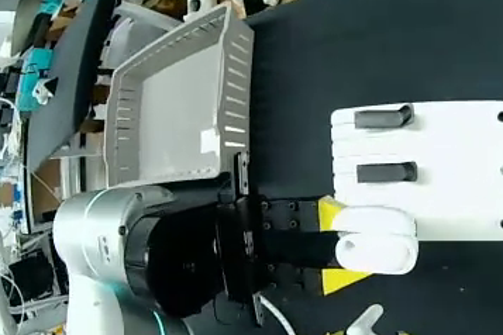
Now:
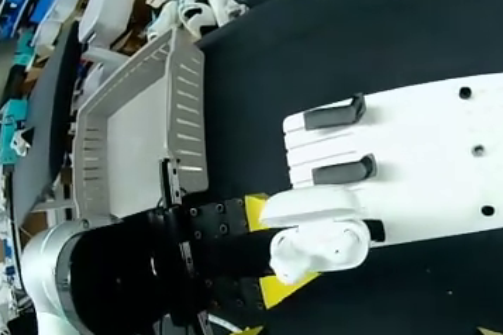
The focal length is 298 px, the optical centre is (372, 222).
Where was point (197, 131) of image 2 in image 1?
[243, 108]
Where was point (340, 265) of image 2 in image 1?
[393, 271]
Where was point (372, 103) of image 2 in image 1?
[418, 112]
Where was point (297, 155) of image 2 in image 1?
[342, 148]
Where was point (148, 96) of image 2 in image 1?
[189, 64]
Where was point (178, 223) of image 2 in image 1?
[249, 214]
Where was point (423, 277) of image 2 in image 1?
[440, 274]
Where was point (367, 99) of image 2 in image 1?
[414, 108]
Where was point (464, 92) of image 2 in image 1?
[502, 116]
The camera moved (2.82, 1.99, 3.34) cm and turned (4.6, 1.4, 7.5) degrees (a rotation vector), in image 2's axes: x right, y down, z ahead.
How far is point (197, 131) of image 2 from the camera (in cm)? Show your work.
Match in image 1: (243, 108)
Lens distortion: too large to triangulate
Depth ≈ 33.5 cm
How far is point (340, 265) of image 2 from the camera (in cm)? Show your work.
Match in image 1: (393, 271)
Lens distortion: small
With the camera's turn undone = (393, 271) rotated by (-4.6, -1.4, -7.5) degrees = (394, 293)
Parallax in x = 394 - 340 = 54 px
Pixels from centre = 394 - 372 = 22 px
Depth = (focal length × move right - pixels from centre × move ahead) / parallax = (298 × 2.82 - 22 × 3.34) / 54 = (840.36 - 73.48) / 54 = 766.88 / 54 = 14.2 cm
